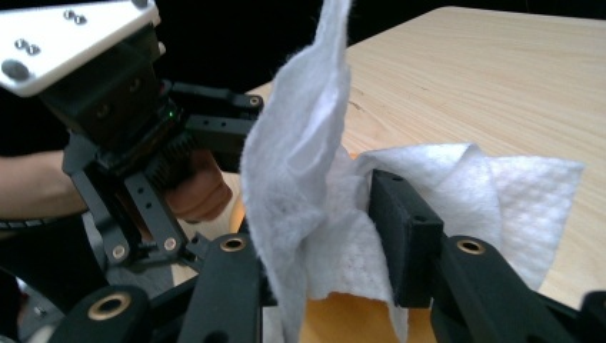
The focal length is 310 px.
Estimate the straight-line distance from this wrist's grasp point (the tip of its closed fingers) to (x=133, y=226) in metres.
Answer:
0.101

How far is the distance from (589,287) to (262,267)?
21.3 centimetres

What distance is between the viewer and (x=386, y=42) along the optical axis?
54.3 cm

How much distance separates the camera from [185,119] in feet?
0.571

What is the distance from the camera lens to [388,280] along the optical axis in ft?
0.253

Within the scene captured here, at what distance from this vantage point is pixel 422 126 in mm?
333

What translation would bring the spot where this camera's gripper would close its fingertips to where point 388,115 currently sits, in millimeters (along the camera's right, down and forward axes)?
(92, -73, 254)

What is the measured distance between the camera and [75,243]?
38.7cm

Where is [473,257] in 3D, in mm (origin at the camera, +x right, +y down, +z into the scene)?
(34, 17, 61)

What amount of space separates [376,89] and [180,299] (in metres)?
0.402

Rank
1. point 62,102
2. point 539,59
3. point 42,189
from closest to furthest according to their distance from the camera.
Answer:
point 62,102, point 42,189, point 539,59

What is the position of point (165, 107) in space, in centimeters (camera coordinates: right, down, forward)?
(-7.5, -3.5, 16.9)

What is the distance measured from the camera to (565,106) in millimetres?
300

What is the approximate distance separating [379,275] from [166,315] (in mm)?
49

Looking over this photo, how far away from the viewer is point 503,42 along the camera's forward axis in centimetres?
43.1

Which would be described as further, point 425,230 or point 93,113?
point 93,113

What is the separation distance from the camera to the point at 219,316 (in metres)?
0.051

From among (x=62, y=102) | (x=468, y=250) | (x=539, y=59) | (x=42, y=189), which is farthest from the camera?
(x=539, y=59)

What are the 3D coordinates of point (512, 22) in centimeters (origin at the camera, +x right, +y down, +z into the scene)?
(32.3, -23.0, 47.4)

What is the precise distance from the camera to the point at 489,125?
0.307 meters

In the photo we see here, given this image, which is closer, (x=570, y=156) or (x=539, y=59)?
(x=570, y=156)

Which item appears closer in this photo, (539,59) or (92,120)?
(92,120)

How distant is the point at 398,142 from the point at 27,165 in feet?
1.045

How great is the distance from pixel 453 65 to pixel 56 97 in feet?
1.439

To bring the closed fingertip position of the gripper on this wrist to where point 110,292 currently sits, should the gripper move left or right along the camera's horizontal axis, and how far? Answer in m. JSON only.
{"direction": "left", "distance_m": 0.044}

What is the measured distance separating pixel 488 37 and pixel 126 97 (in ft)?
1.633

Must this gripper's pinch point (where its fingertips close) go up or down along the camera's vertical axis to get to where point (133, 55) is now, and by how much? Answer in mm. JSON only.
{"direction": "up", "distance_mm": 60}
